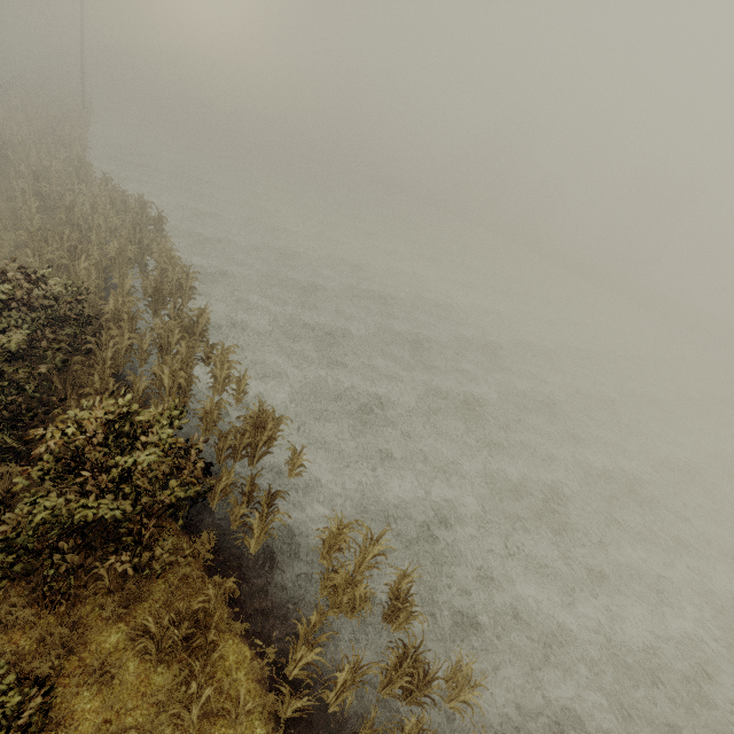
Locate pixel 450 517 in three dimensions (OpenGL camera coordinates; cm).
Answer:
(248, -449, -1094)

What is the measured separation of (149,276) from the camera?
48.3ft

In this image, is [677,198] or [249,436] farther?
[677,198]

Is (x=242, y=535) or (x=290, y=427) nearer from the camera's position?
(x=242, y=535)

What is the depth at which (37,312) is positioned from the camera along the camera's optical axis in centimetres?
1009

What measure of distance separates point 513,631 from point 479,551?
1949 mm

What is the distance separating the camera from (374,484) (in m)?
11.1

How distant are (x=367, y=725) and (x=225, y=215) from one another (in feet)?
97.5

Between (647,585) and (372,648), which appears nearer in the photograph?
(372,648)

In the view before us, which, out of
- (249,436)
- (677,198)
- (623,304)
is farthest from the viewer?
(677,198)

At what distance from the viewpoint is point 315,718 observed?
20.9 feet

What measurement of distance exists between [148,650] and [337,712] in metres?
3.45

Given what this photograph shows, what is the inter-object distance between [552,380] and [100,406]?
70.0 feet

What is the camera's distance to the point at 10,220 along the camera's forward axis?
1617 centimetres

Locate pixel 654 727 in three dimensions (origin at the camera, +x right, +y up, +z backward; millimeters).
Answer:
(6275, -7878, -8016)

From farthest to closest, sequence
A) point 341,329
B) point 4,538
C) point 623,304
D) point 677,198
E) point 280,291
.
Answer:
point 677,198 → point 623,304 → point 280,291 → point 341,329 → point 4,538

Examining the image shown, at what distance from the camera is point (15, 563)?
20.1 ft

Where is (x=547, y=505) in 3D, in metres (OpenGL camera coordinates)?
(6.23, -4.77, -12.66)

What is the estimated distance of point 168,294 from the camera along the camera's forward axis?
45.1ft
